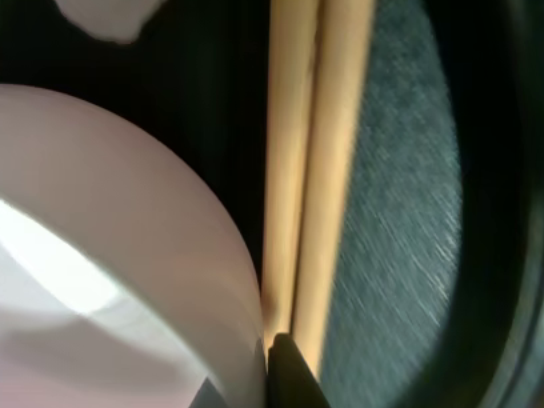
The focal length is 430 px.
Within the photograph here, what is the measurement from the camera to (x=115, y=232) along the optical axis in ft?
0.209

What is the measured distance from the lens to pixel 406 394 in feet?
0.465

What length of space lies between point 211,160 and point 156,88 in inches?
0.83

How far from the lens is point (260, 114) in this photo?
99 millimetres

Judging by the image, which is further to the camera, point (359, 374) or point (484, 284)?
point (359, 374)

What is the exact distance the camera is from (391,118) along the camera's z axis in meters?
0.097

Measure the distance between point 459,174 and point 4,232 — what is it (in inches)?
4.60

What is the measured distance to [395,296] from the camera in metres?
0.125

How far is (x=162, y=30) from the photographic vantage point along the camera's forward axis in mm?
92

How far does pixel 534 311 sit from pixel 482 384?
3.1 cm

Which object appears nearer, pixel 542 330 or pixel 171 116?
pixel 171 116

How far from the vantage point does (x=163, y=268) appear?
6.7cm

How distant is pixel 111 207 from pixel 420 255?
0.082 m

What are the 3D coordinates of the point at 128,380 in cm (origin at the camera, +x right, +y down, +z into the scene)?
(-4.3, 5.3, 12.8)

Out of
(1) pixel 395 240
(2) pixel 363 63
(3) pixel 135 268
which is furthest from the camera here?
(1) pixel 395 240

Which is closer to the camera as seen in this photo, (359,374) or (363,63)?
(363,63)

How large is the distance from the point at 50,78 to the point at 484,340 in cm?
13.5

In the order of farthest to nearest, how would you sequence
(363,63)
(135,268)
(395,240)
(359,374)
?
(359,374) → (395,240) → (363,63) → (135,268)

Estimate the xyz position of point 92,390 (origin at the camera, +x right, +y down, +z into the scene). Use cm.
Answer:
(-5.4, 5.5, 12.7)

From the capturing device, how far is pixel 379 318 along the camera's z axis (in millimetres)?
129

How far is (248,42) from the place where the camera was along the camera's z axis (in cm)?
9.2

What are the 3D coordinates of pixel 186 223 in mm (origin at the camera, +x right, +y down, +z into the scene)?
(-16, 3, 78)
